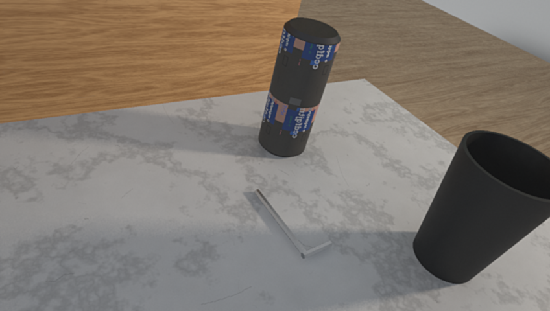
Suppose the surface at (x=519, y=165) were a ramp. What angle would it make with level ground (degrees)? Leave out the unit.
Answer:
84
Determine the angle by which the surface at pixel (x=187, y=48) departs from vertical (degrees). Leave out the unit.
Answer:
0
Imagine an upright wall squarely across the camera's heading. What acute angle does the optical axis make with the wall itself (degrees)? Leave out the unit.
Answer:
53
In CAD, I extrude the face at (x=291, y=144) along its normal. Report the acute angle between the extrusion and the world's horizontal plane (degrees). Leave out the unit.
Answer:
0
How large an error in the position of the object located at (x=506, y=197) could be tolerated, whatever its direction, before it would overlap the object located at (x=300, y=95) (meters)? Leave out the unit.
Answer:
0.128
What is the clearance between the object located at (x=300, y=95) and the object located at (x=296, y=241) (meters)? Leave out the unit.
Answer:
0.057
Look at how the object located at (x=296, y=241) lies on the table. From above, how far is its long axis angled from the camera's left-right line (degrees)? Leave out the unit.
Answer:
57
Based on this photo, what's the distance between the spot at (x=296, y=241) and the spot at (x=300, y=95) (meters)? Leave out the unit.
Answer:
0.134
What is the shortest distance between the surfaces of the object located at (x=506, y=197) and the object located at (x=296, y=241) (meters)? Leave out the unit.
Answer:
0.077
